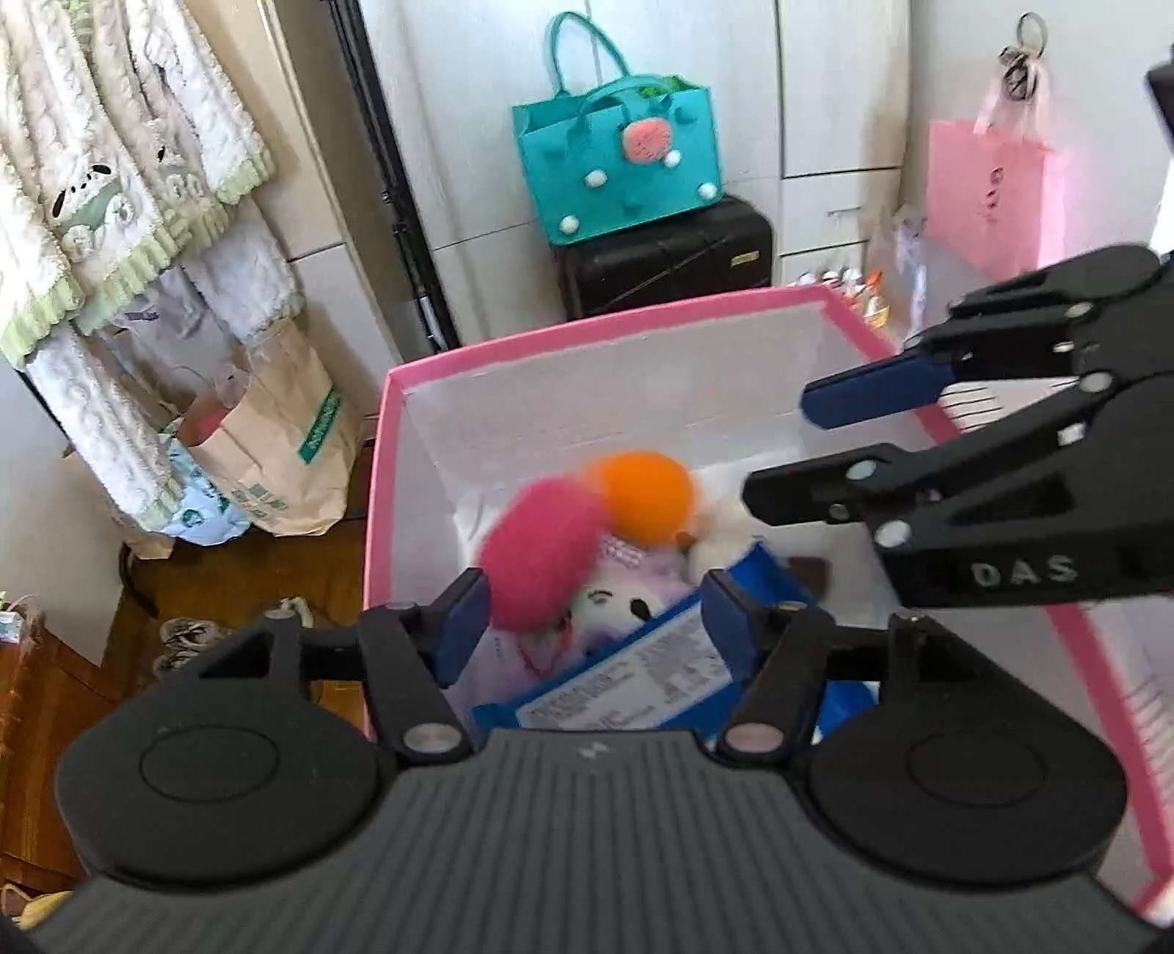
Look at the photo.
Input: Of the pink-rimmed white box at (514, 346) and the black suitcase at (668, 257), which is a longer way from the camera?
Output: The black suitcase.
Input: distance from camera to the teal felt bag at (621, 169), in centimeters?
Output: 72.5 centimeters.
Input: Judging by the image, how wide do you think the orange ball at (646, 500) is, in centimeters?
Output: 3.9 centimeters.
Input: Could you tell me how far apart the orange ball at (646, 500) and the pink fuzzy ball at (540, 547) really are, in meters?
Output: 0.050 meters.
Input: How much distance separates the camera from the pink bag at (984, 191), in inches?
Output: 28.0 inches.
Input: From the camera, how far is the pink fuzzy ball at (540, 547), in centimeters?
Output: 19.8 centimeters.
